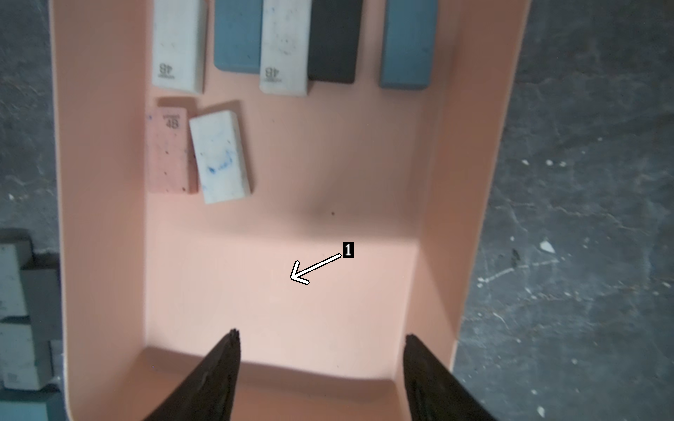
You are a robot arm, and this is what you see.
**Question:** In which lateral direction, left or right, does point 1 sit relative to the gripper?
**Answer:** Left

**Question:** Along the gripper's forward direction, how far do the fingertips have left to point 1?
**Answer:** 0.053 m

